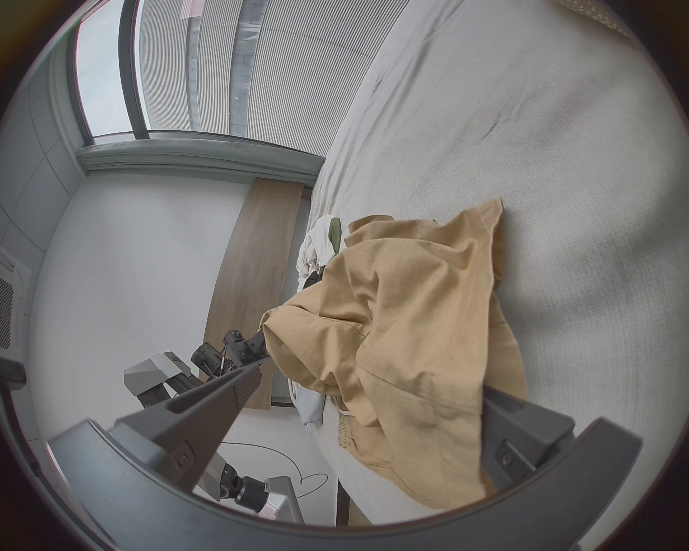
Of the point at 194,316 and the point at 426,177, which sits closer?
the point at 426,177

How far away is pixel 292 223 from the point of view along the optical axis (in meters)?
1.191

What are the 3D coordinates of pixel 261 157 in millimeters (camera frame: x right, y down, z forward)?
(-565, -808, 1073)

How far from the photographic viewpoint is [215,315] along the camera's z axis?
86.5 cm

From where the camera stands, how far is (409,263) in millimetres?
112

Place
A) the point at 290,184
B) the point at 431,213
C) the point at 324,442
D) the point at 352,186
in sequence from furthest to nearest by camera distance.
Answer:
1. the point at 290,184
2. the point at 352,186
3. the point at 324,442
4. the point at 431,213

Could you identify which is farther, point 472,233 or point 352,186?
point 352,186

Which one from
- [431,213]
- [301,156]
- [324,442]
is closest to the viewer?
[431,213]

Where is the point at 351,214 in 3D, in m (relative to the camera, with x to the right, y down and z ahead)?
(0.017, -0.146, 0.429)

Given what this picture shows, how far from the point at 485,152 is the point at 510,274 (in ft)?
0.346

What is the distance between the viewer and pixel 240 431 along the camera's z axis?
27.02 inches

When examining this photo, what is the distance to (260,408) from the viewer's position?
0.766m

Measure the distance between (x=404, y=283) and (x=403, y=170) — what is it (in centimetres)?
20.4

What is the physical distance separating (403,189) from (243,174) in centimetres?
141.1

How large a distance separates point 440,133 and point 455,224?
0.478 feet

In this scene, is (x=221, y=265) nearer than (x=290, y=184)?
Yes

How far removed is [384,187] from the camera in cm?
28.6

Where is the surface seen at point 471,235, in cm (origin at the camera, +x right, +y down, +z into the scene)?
(8.2, -2.6, 10.3)

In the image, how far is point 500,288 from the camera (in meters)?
0.103

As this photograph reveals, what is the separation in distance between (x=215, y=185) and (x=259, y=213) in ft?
1.691

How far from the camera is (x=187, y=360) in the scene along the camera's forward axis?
76.0 cm

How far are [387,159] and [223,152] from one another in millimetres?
1299

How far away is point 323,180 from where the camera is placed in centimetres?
96.1
